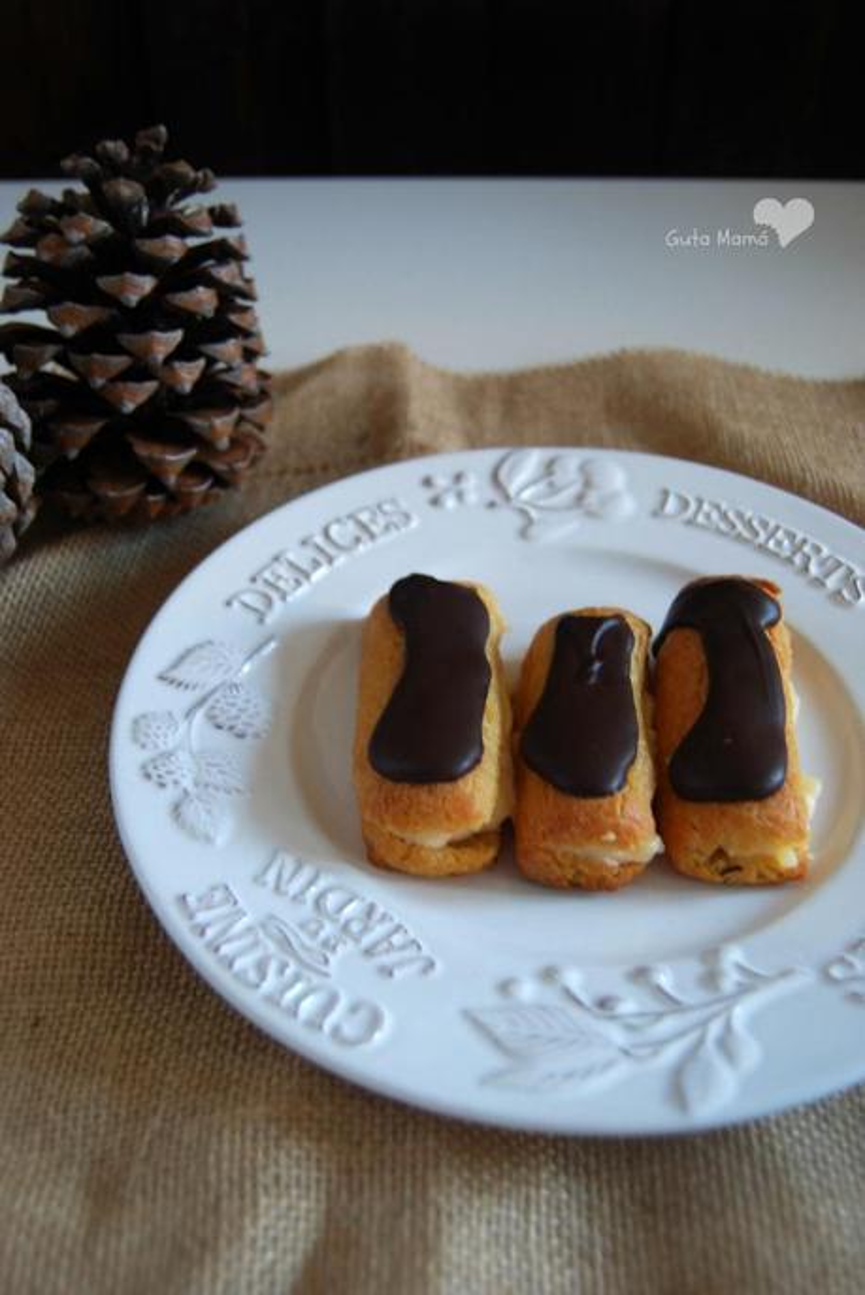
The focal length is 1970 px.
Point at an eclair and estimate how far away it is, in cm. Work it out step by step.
Location: (434, 730)
Edges: (430, 575), (434, 873)
Size in the image = sqrt((434 - 430)**2 + (873 - 575)**2) = 298 px
Physical size ~ 8.6 cm
Distance = focal length * physical size / size in the image = 1970 * 8.6 / 298 = 56.9 cm
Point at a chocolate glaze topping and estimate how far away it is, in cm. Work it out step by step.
Location: (732, 694)
Edges: (728, 577), (735, 800)
Size in the image = sqrt((735 - 728)**2 + (800 - 577)**2) = 223 px
Physical size ~ 6.4 cm
Distance = focal length * physical size / size in the image = 1970 * 6.4 / 223 = 56.5 cm
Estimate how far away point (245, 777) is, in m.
0.59
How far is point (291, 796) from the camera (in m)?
0.58
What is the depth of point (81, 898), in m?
0.58
